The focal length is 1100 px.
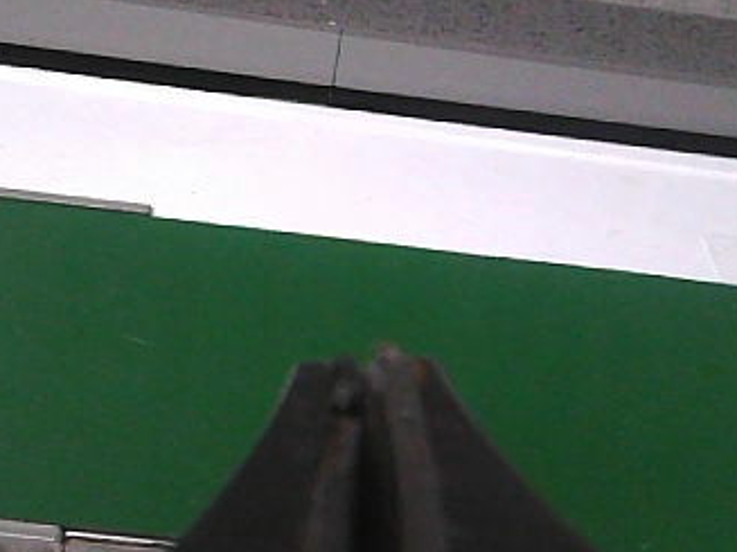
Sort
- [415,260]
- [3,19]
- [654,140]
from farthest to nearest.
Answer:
[654,140], [3,19], [415,260]

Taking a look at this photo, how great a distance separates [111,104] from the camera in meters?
0.623

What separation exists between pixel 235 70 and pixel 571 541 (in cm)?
58.4

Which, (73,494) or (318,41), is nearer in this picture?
(73,494)

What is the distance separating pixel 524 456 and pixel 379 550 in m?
0.297

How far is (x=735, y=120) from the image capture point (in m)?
0.653

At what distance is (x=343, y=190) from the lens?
1.955ft

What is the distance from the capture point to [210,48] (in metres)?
0.631

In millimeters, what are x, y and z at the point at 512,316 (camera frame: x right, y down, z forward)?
(57, 16, 444)

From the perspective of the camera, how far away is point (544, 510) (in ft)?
0.289

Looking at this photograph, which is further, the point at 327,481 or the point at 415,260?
the point at 415,260

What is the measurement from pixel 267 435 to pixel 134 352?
12.30 inches

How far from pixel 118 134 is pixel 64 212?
0.533ft

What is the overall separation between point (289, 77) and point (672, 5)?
0.724ft

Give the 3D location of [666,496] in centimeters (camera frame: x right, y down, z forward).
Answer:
(10.2, 7.5, 39.0)

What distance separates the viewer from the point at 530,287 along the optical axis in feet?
1.499

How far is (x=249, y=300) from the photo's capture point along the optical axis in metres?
0.430

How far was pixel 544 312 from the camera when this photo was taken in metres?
0.448

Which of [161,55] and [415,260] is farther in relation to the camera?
[161,55]

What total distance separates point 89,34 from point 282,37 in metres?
0.112

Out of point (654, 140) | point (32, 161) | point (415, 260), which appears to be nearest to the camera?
point (415, 260)

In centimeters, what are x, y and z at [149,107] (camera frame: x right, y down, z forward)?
(-12.5, -9.7, 62.7)

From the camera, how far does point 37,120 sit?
0.603 metres
